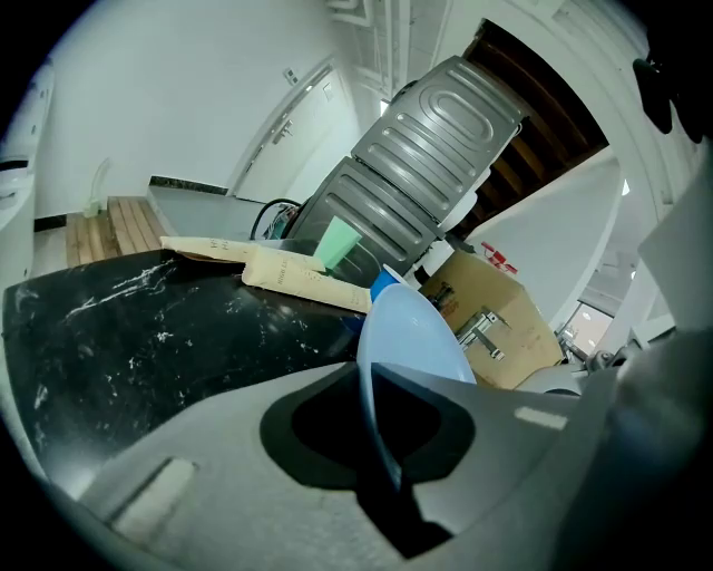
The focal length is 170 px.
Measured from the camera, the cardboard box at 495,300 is 435 millimeters away.
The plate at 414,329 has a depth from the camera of 178 millimeters.
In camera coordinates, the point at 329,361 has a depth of 146 millimeters.
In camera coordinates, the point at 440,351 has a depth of 182 millimeters.
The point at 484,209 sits 1640 millimeters from the camera.
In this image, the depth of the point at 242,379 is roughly 84 millimeters.
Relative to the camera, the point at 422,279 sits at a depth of 1241 millimeters.
